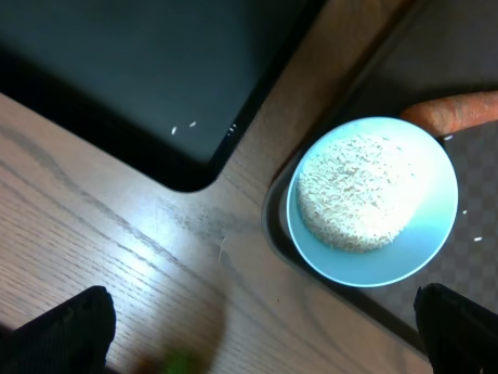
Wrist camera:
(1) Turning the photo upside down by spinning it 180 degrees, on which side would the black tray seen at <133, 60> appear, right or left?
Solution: Right
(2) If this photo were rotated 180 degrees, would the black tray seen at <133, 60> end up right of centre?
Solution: Yes
